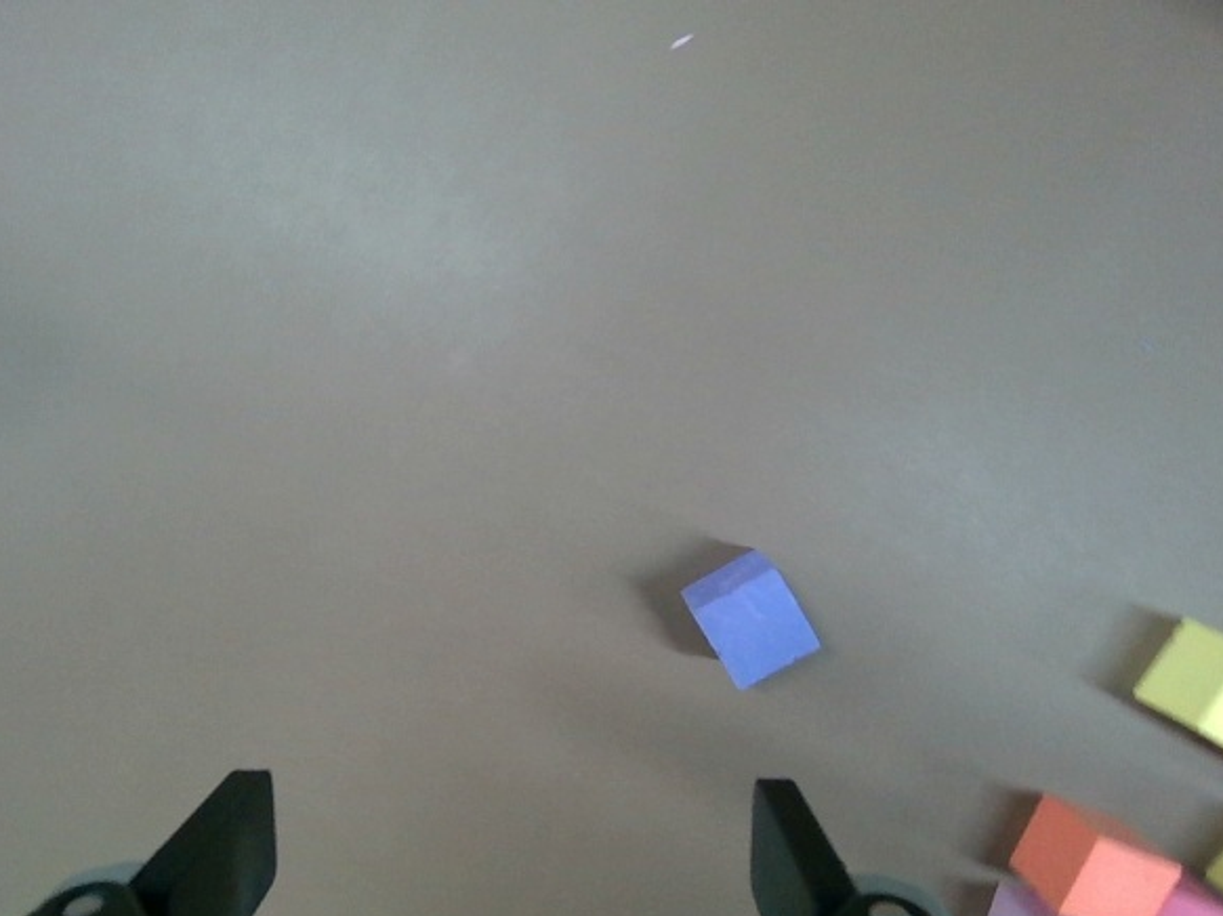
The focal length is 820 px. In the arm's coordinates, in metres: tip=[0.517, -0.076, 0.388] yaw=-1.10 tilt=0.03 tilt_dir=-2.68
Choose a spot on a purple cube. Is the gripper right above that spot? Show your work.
Purple cube: at (749, 614)
Where the gripper would land: (551, 534)
Gap right in the image ≈ 0.123 m
Gap up in the image ≈ -0.043 m
Image right, in the arm's axes = (cos(yaw), sin(yaw)) = (cos(-1.10), sin(-1.10)) = (0.454, -0.891)
Image up, in the arm's axes = (-sin(yaw), cos(yaw)) = (0.891, 0.454)
Move = gap right × image right + gap up × image up = 0.123 × (0.454, -0.891) + (-0.043) × (0.891, 0.454) = (0.018, -0.129) m
Goal = tip + move = (0.517, -0.076) + (0.018, -0.129) = (0.535, -0.205) m
Distance to move = √(0.018² + (-0.129)²) = 0.130 m
Lined up (within 0.02 m)? 0.130 ≥ 0.02, so no
